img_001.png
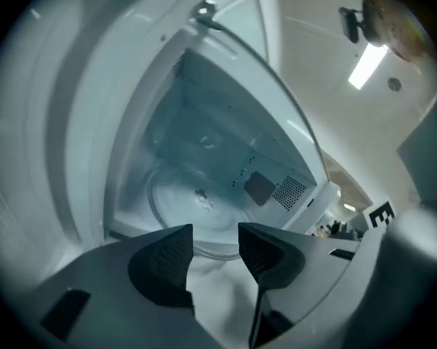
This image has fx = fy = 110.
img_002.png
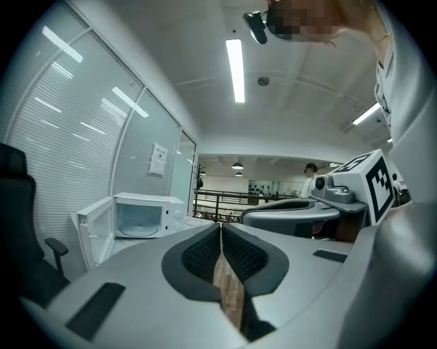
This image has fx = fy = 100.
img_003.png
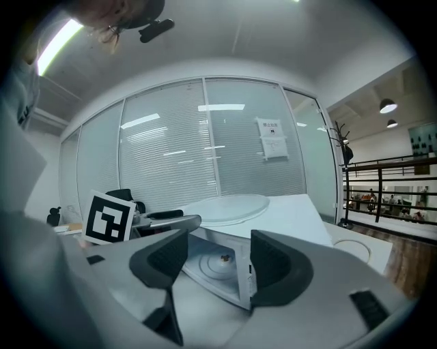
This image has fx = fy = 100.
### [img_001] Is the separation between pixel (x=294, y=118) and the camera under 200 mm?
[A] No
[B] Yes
[B]

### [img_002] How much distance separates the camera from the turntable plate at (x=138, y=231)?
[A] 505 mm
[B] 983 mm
[A]

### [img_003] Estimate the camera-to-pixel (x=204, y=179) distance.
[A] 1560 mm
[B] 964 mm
[B]

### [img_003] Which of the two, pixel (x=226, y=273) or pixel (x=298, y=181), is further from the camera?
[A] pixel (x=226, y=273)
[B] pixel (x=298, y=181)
[B]

